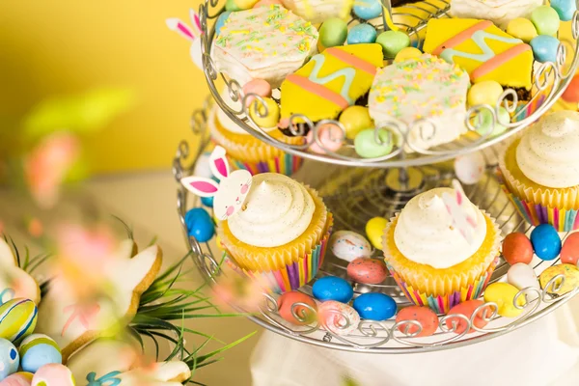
Query: Work out how far the white iced cookie @ (103, 309) is from the striped cupcake liner @ (447, 298). Use millimeters. Leave out the unit.
Result: 209
Query: Work out how far the pastel candy egg @ (349, 245) is from the frosted cupcake @ (441, 249). Use millimeters. Leave out the unit.
Result: 76
Query: Work out how far the pastel easter candy @ (374, 306) is from the candy-coated chocolate egg @ (505, 298). Use millimeters. Leave out the unit.
Result: 77
Query: Does the frosted cupcake @ (441, 249) measure less than 30mm from side to side?
Result: No
Query: How much is the width of the pastel candy egg @ (349, 245), in millimeters? Leave out the unit.
Result: 18
Query: Can you estimate how wide the pastel easter candy @ (374, 306) actually is, in millimeters? Leave out the unit.
Result: 16
